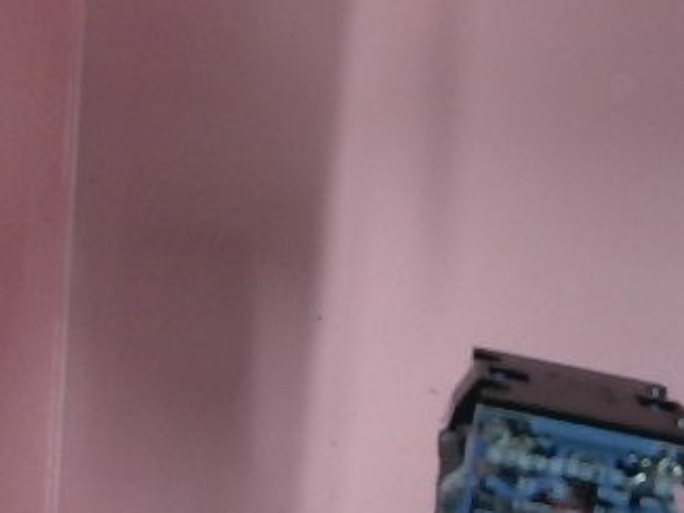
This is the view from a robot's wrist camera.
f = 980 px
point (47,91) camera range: 20.9 centimetres
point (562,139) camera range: 22.1 centimetres
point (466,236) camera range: 22.5 centimetres
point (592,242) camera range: 22.4 centimetres
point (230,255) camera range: 22.7 centimetres
